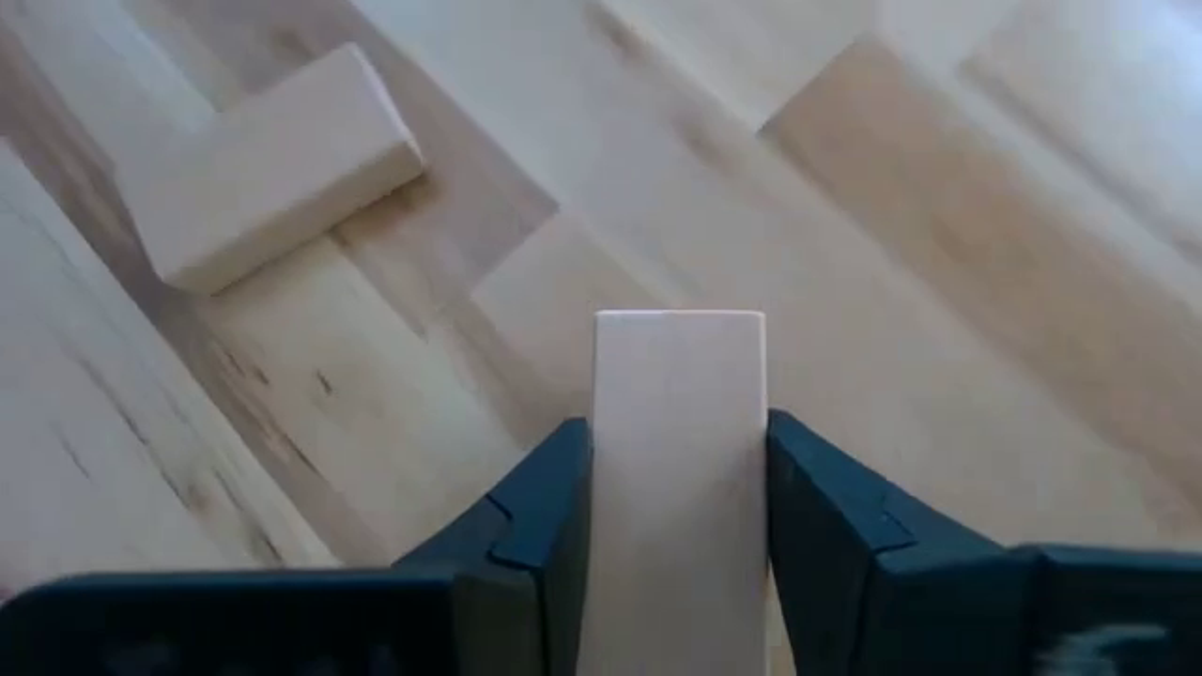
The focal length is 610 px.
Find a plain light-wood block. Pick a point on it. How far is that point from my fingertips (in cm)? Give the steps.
Where the fingertips would meet: pixel (674, 443), depth ≈ 10.9 cm
Plain light-wood block: pixel (307, 153), depth ≈ 13.6 cm
Ahead = object depth - fingertip depth = 13.6 - 10.9 = 2.7 cm
Right of the fingertips ≈ -8.0 cm
Down from the fingertips ≈ -6.0 cm
Total distance = sqrt(ahead^2 + right^2 + down^2) = sqrt(2.7^2 + (-8.0)^2 + (-6.0)^2) = 10.4 cm
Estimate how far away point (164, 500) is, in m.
0.134
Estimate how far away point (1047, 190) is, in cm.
13.4
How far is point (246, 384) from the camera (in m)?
0.138
